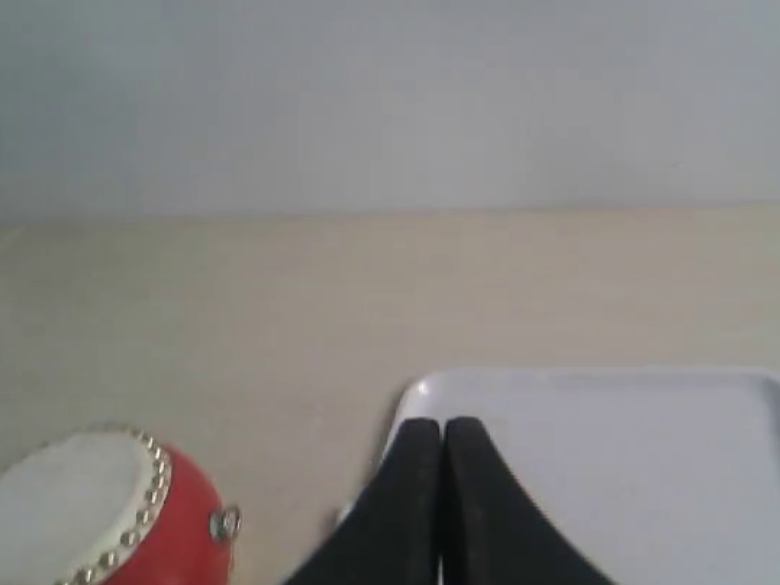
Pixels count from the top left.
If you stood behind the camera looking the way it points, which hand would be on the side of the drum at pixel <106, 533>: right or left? left
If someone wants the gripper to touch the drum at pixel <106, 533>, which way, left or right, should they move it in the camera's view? left
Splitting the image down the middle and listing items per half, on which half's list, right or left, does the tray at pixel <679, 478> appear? right
